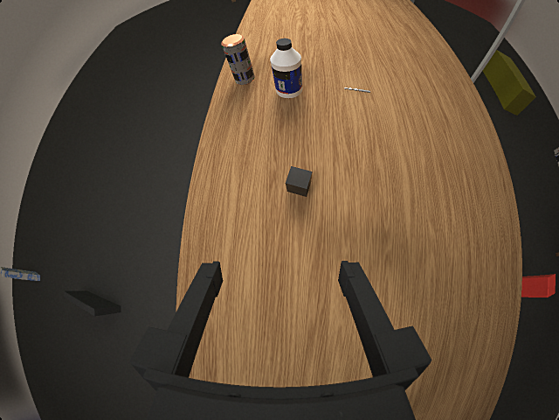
Along the camera's viewing axis, point column 369, row 38 is fifty-one centimetres out.
Along the camera's viewing axis, the block @ column 299, row 181 is thirty-six centimetres out.
Along the camera's viewing axis, the bottle @ column 286, row 69 is thirty-eight centimetres out.
Along the camera's viewing axis, point column 362, row 20 is fifty-five centimetres out.
Along the camera's viewing axis, point column 190, row 108 is one hundred forty-nine centimetres out.
Along the camera's viewing axis, the can @ column 238, row 59 is forty centimetres out.
Point column 185, row 202 lies at roughly one hundred twenty-eight centimetres from the camera.
The depth at point column 310, row 290 is thirty-five centimetres.
